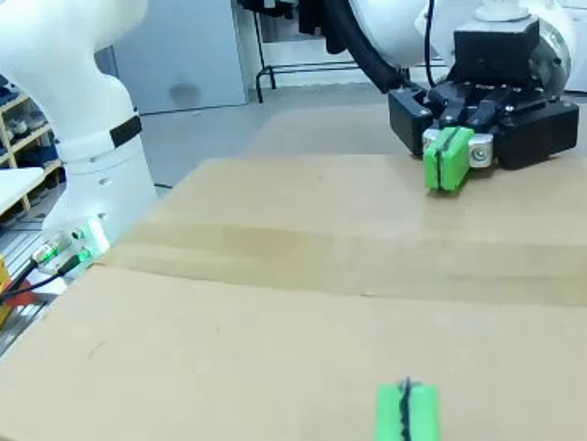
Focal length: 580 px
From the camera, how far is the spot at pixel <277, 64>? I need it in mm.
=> 4136 millimetres
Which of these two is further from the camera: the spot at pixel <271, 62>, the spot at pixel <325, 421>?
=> the spot at pixel <271, 62>
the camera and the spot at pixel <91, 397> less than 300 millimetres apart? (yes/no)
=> yes
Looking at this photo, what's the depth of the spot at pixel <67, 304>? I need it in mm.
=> 236 millimetres
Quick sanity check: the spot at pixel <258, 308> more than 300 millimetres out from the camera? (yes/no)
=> no
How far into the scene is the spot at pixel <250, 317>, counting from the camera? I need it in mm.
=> 212 millimetres
